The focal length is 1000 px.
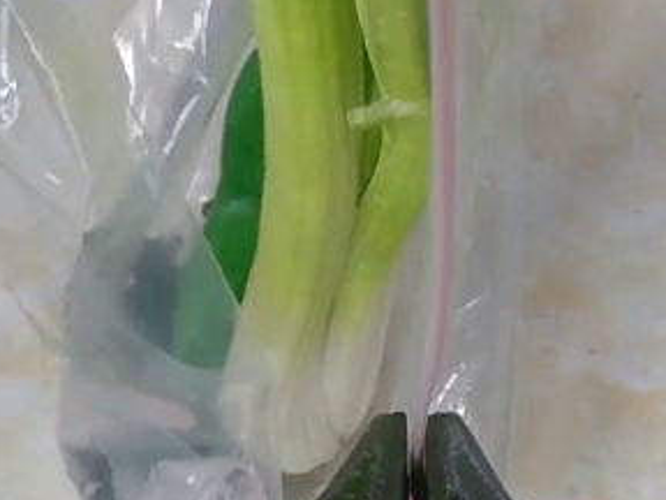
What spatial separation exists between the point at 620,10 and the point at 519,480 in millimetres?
172

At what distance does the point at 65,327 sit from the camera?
0.43m

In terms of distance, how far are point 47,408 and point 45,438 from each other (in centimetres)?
1.3

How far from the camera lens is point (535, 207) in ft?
1.17

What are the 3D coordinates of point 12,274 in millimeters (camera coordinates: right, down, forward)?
(-140, 11, 460)

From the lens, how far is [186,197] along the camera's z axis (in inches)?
16.55

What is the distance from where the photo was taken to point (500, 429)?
13.53 inches

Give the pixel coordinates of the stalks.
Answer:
(320, 77)

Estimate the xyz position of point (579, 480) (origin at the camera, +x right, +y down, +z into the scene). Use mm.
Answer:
(84, 78, 330)

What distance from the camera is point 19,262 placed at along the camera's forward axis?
45.9 centimetres

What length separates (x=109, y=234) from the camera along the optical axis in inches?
17.15

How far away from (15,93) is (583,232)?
0.904 ft

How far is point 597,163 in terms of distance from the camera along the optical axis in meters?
0.35

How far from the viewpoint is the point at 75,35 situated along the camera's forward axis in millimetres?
471

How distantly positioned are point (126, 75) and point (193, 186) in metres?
0.07
